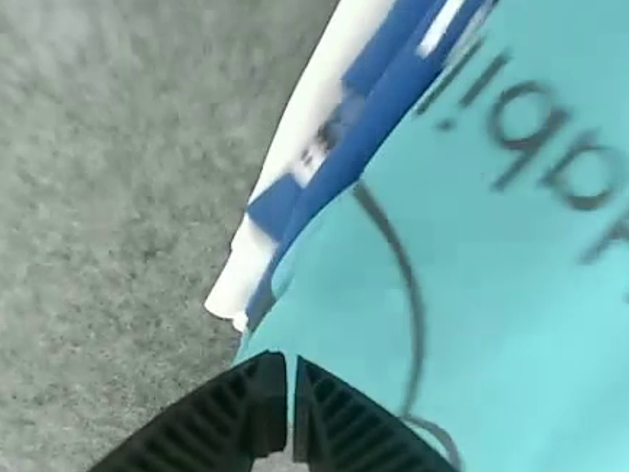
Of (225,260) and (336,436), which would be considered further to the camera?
(225,260)

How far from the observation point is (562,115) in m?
0.125

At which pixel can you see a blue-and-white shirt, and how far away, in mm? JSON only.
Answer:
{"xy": [362, 92], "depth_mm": 140}

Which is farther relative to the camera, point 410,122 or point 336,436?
point 410,122

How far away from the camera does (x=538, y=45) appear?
0.406 ft

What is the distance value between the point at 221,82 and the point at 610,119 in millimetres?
92

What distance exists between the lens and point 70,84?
16.8 cm

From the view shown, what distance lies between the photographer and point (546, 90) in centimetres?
12.5

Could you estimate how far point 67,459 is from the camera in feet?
0.650

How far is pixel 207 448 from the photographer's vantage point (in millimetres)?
102

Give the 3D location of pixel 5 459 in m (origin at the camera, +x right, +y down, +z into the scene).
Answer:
(-0.093, 0.067, 0.198)

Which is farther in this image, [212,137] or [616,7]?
[212,137]

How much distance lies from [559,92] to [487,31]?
1.8cm

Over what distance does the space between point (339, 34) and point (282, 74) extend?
19 mm

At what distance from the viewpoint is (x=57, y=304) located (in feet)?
0.607

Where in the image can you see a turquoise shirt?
(551, 355)

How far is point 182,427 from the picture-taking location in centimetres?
10.5

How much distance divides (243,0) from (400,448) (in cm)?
11.3

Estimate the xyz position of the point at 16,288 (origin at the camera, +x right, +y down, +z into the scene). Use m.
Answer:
(-0.082, 0.015, 0.183)
